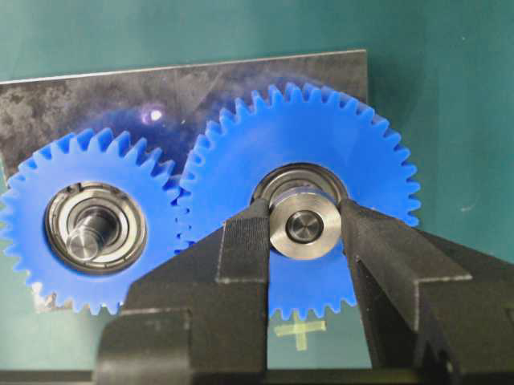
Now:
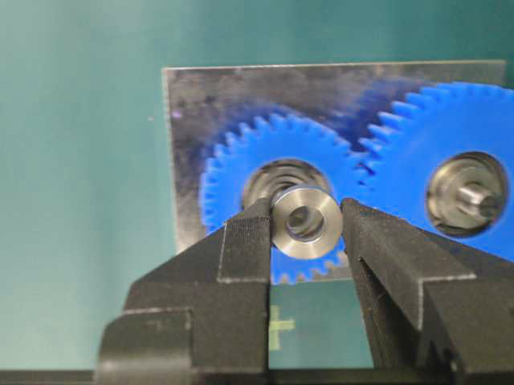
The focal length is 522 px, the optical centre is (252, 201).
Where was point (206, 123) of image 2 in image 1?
[37, 139]
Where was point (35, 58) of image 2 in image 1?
out of view
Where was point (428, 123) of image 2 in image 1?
[241, 133]
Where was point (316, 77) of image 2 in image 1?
[151, 83]
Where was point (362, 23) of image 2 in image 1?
[216, 17]
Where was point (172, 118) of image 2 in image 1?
[0, 136]
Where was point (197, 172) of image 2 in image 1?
hidden
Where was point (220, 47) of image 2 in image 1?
[62, 54]
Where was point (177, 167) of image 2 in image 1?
hidden
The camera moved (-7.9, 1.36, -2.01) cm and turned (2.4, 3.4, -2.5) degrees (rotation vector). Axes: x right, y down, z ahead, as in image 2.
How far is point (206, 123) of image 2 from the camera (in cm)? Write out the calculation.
Same point in image 1: (37, 139)
Lens distortion: small
Without the rotation = (37, 139) rotated by (-2.4, -3.4, 2.5) degrees = (3, 150)
Disparity in x = 3 - 206 = -203 px
Pixels from centre = 3 - 252 = -249 px
Depth = (focal length * move right - pixels from centre * move ahead) / disparity = (522 * (-7.9) - (-249) * (-2.01)) / (-203) = (-4123.8 - 500.49) / (-203) = -4624.29 / (-203) = 22.8 cm
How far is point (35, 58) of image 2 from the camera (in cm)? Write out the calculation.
Same point in image 1: out of view, so can't triangulate
Depth ≈ 23.7 cm
